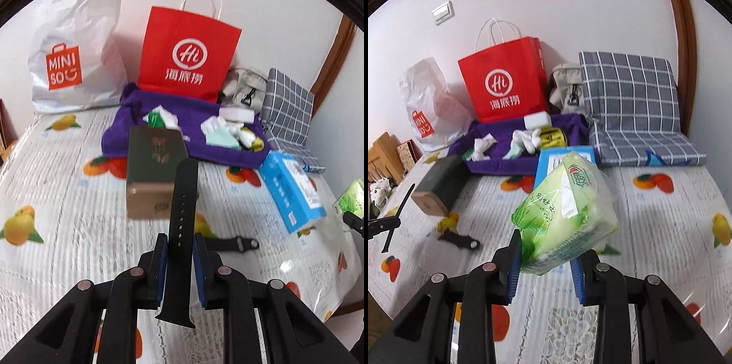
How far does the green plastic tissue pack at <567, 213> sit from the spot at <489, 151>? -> The vector from the spot at <489, 151> to the green plastic tissue pack at <567, 213> has a length of 40.2 centimeters.
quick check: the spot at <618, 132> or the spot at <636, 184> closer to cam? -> Of the spot at <618, 132> and the spot at <636, 184>, the one in front from the camera's view is the spot at <636, 184>.
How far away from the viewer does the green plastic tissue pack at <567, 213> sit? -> Along the camera's viewing axis, the green plastic tissue pack at <567, 213> is 7.7 centimeters out.
